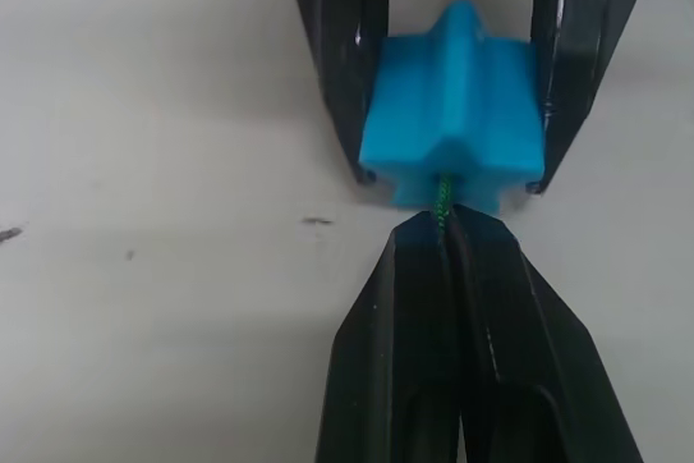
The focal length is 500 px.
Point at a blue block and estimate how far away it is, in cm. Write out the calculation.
Pixel: (453, 110)
Opposite edges: (373, 99), (538, 110)
Span in pixels = √((538 − 373)² + (110 − 99)²) = 165 px
Physical span ≈ 2.8 cm
Depth = focal length × physical span ÷ span in pixels = 500 × 2.8 ÷ 165 = 8.5 cm
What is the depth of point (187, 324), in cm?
8.5
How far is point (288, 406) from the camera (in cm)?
8.0
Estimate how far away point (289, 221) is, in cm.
9.5
